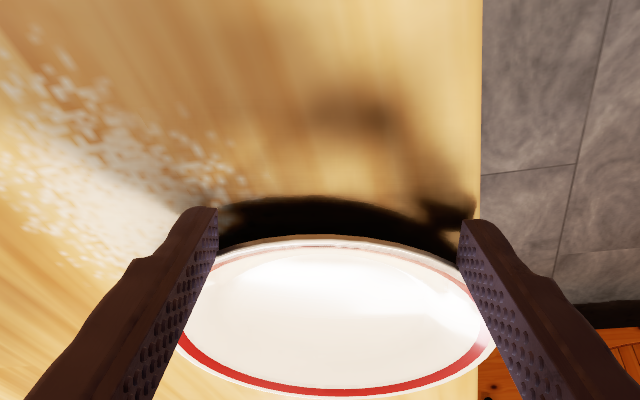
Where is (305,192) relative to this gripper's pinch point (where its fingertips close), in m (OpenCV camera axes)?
(-0.011, -0.015, 0.000)

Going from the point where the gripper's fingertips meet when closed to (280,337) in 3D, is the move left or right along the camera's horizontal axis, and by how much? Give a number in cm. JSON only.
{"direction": "left", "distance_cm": 2.5}

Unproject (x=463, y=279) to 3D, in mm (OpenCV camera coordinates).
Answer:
(49, 27, 168)

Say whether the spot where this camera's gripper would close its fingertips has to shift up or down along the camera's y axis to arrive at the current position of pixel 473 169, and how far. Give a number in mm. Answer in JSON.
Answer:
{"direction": "up", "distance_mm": 22}

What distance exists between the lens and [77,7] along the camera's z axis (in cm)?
12.1

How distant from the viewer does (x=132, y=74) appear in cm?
13.5

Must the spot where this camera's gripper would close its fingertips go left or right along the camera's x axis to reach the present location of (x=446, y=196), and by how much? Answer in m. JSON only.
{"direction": "right", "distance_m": 0.036}

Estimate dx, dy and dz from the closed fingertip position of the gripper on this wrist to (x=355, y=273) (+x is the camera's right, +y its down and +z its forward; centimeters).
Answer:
(0.8, 1.7, 2.7)

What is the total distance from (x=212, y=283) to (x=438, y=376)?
119mm

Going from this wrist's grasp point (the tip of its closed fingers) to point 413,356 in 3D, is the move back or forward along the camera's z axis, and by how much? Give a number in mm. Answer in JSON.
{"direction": "forward", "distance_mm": 69}

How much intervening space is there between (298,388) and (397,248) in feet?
0.437

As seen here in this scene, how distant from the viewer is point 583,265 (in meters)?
1.768

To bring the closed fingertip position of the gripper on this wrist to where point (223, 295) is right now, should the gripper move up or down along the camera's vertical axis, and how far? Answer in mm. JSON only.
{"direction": "down", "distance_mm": 28}

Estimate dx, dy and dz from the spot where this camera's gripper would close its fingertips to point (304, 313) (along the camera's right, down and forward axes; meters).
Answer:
(-0.013, 0.039, 0.053)

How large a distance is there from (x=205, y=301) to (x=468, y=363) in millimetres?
119

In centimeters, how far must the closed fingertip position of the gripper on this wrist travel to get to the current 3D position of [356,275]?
3.4

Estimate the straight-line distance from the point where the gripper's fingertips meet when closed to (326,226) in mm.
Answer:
14

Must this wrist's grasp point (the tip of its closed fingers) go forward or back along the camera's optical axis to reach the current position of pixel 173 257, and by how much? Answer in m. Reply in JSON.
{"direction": "back", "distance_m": 0.039}

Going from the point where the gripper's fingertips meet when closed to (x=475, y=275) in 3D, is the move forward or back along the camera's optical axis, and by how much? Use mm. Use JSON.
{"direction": "back", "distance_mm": 21}

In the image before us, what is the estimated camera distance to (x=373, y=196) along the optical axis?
0.168 m
